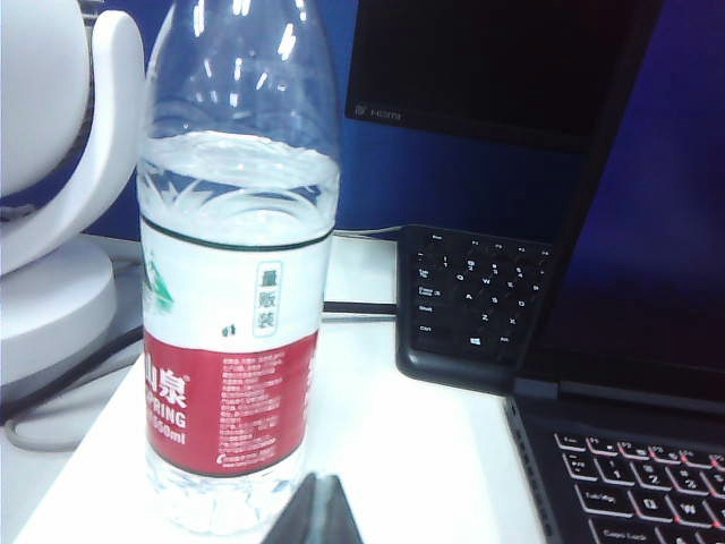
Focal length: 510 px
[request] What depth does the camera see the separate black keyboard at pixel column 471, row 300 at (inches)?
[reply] 14 in or so.
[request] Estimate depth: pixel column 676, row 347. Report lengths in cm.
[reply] Close to 28 cm.
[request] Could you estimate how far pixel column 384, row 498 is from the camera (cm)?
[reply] It's 24 cm away.
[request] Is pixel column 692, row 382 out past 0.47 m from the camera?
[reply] no
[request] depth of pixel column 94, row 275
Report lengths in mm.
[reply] 354 mm from the camera.
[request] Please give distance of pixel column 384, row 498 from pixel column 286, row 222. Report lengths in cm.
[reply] I get 15 cm.
